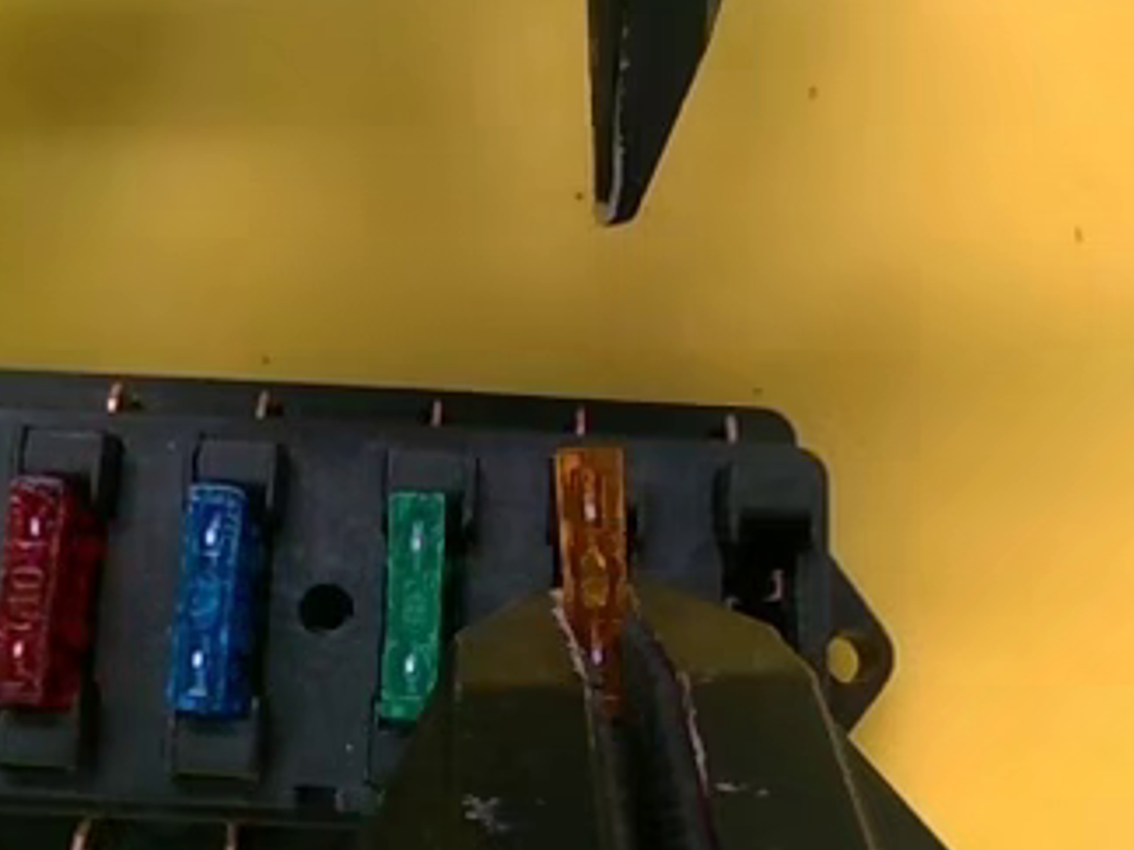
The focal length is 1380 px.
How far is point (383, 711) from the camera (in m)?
0.12
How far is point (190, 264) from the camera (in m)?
0.14
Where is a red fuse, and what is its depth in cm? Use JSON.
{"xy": [47, 568], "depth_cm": 11.3}
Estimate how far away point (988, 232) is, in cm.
15.1
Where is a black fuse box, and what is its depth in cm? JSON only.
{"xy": [103, 788], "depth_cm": 11.6}
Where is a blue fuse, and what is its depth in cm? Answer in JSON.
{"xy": [218, 561], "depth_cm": 11.6}
